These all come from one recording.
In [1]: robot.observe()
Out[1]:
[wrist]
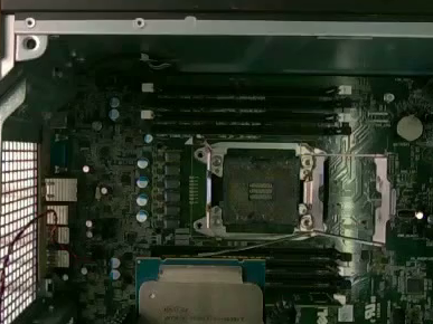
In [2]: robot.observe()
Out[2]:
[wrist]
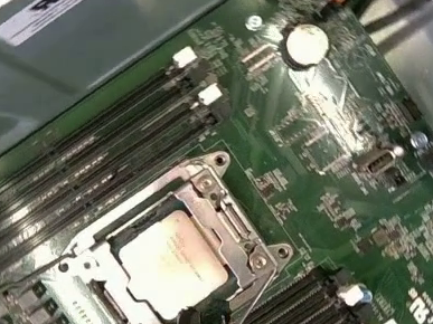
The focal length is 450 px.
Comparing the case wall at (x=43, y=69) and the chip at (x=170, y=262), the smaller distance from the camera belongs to the case wall.
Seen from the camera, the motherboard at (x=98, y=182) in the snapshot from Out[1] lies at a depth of 344 millimetres.
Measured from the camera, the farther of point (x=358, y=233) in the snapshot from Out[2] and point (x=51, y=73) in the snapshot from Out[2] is point (x=358, y=233) in the snapshot from Out[2].
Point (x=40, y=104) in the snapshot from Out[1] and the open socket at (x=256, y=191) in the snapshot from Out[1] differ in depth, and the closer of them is point (x=40, y=104) in the snapshot from Out[1].
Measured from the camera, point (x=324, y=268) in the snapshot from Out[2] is 230 millimetres away.
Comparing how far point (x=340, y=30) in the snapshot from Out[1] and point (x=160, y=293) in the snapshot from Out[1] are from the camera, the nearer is point (x=160, y=293) in the snapshot from Out[1].
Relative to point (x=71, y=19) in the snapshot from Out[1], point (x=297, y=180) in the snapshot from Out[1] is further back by 157 millimetres.
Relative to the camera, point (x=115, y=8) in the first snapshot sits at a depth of 194 millimetres.
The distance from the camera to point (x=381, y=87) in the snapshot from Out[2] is 230 millimetres.
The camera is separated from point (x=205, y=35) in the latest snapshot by 220 millimetres.
